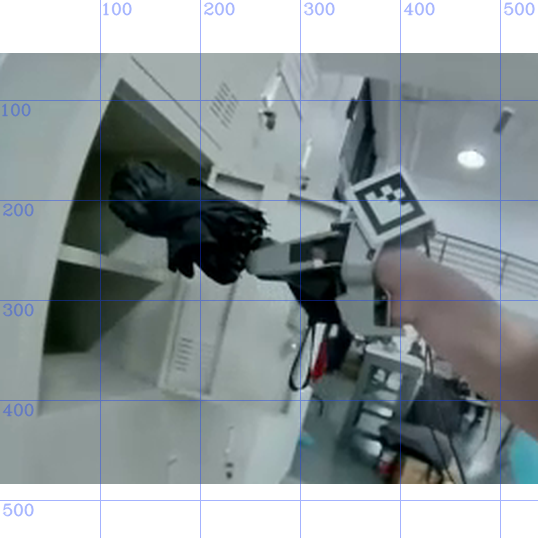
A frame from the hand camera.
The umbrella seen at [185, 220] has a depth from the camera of 37 cm.
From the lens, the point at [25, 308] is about 30 cm away.
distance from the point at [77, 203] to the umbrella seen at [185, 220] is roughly 53 cm
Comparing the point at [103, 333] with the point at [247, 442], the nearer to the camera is the point at [103, 333].
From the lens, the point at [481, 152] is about 457 cm away.
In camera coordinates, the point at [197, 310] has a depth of 56 cm.
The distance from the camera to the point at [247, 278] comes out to 56 cm.
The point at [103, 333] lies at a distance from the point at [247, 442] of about 64 cm.
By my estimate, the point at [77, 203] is 73 cm from the camera.
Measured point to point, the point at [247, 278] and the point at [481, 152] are 570 cm apart.
